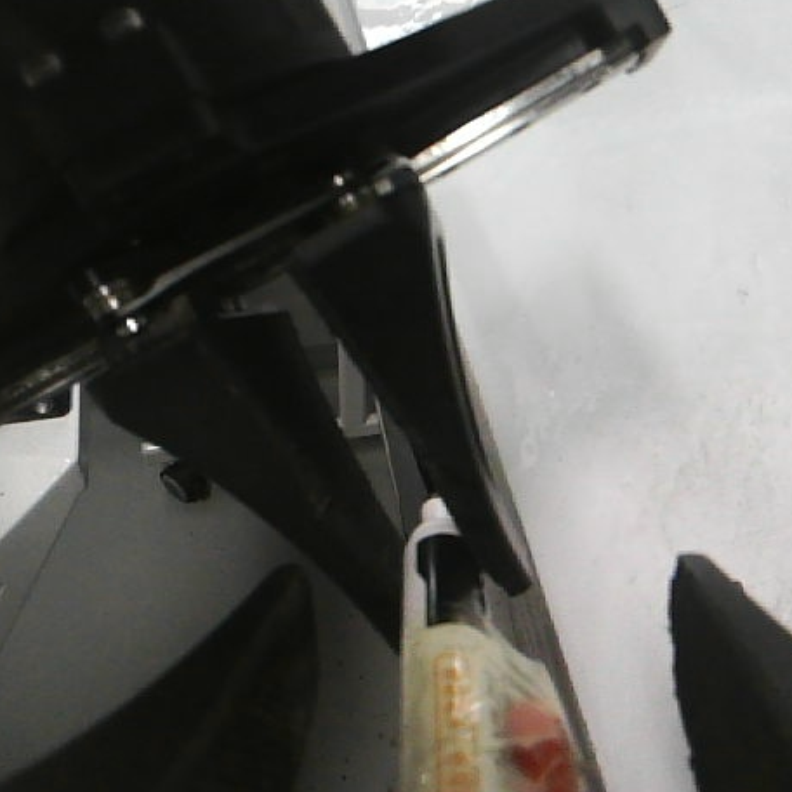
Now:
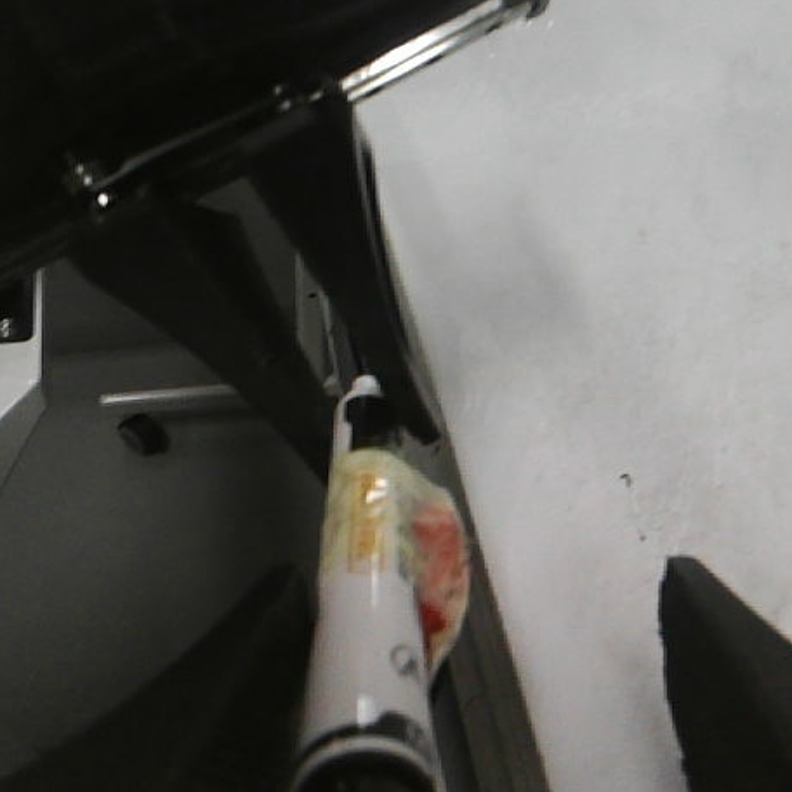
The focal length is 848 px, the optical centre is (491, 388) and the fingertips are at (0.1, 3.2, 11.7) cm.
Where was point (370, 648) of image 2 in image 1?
out of view
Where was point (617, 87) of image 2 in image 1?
[704, 123]
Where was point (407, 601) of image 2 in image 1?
out of view
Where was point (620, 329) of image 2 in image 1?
[722, 405]
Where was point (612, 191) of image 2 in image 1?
[703, 243]
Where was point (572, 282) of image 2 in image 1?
[660, 348]
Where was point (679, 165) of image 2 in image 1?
[785, 212]
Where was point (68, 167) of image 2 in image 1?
[90, 288]
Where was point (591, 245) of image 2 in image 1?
[681, 306]
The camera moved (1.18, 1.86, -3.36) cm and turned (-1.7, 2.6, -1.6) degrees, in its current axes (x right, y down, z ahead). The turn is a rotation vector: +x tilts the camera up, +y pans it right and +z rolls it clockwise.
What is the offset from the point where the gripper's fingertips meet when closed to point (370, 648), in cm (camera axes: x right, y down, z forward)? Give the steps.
Same point in image 1: out of view, so can't triangulate
Depth by eye: about 10.0 cm
Right of the camera = (x - centre x) * depth / focal length = (370 - 491) * 10.0 / 848 = -1.4 cm
Down from the camera = (y - centre y) * depth / focal length = (648 - 388) * 10.0 / 848 = 3.1 cm
Offset = (right, down, depth) - fingertips = (-1.4, 3.1, 10.0) - (0.1, 3.2, 11.7) = (-1.5, -0.1, -1.7) cm
Between the fingers? yes
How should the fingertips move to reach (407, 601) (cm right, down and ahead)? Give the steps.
Same point in image 1: out of view, so can't triangulate
Depth by eye: about 11.5 cm
Right of the camera = (x - centre x) * depth / focal length = (407 - 491) * 11.5 / 848 = -1.1 cm
Down from the camera = (y - centre y) * depth / focal length = (601 - 388) * 11.5 / 848 = 2.9 cm
Offset = (right, down, depth) - fingertips = (-1.1, 2.9, 11.5) - (0.1, 3.2, 11.7) = (-1.2, -0.3, -0.2) cm
Between the fingers? yes
